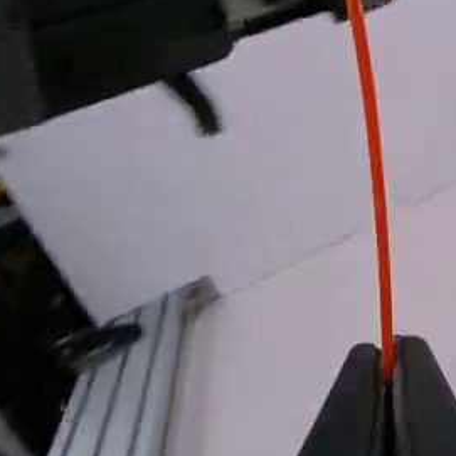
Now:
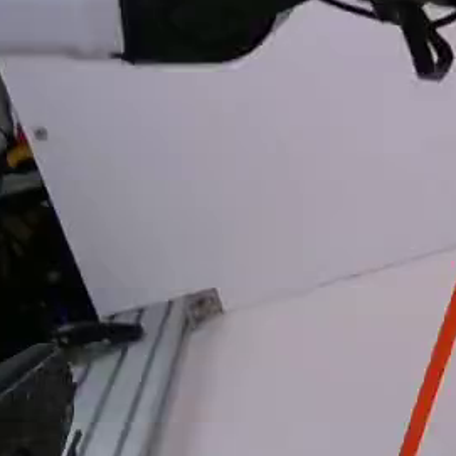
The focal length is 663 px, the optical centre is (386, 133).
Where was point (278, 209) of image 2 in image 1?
[255, 184]
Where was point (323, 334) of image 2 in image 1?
[321, 297]
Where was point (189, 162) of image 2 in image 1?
[156, 154]
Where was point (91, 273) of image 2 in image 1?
[81, 283]
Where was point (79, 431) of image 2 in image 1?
[93, 434]
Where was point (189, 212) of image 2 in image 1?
[166, 204]
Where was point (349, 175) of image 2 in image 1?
[318, 138]
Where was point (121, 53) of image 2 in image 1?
moved
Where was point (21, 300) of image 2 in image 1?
[31, 332]
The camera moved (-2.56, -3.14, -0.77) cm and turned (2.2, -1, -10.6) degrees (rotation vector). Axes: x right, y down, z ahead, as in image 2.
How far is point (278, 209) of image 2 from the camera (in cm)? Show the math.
Match in image 1: (255, 184)
Lens distortion: small
Without the rotation = (255, 184) rotated by (-2.2, 1, 10.6) degrees = (257, 185)
Shift in y = 185 - 209 = -24 px
Pixels from centre = 185 - 133 = 52 px
Depth = (focal length * move down - pixels from centre * move ahead) / shift = (663 * (-3.14) - 52 * (-0.77)) / (-24) = (-2081.82 - (-40.04)) / (-24) = -2041.78 / (-24) = 85.1 cm
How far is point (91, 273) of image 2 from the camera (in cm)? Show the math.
Match in image 1: (81, 283)
Lens distortion: small
Without the rotation = (81, 283) rotated by (-2.2, 1, 10.6) degrees = (68, 251)
Shift in x = 68 - 91 = -23 px
Pixels from centre = 68 - 386 = -318 px
Depth = (focal length * move right - pixels from centre * move ahead) / shift = (663 * (-2.56) - (-318) * (-0.77)) / (-23) = (-1697.28 - 244.86) / (-23) = -1942.14 / (-23) = 84.4 cm
